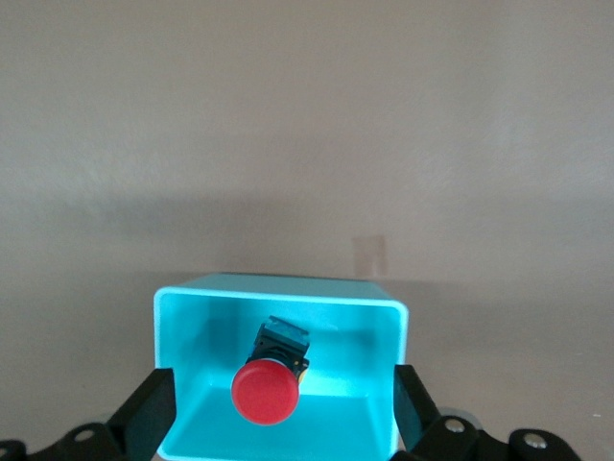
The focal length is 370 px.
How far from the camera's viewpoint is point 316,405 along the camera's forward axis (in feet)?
0.936

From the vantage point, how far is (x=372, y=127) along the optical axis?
263mm

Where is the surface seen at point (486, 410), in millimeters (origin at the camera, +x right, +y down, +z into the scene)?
(138, 137, 288)

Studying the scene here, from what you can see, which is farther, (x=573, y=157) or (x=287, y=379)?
(x=573, y=157)

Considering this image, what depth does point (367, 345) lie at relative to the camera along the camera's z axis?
0.942ft

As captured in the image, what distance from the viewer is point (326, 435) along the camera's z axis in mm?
256

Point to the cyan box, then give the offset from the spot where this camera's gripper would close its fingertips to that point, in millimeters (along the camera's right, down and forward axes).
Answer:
(278,287), offset (-10, -28, 76)

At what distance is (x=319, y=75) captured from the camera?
26.0 centimetres

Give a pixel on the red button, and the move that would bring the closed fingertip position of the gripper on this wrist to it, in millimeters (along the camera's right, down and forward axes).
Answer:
[264,392], offset (-16, 28, 49)

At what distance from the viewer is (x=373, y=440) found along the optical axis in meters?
0.250

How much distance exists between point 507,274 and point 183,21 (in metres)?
0.295

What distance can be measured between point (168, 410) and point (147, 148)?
197mm

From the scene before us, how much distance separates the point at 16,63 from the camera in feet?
0.887

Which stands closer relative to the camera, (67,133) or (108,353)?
(67,133)

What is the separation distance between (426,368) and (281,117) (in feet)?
0.714

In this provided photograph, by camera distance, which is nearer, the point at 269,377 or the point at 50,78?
the point at 269,377

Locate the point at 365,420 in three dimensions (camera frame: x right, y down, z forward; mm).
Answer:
(40, 135, 269)

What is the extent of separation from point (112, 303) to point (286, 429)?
16.6cm

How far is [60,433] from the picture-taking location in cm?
31.3
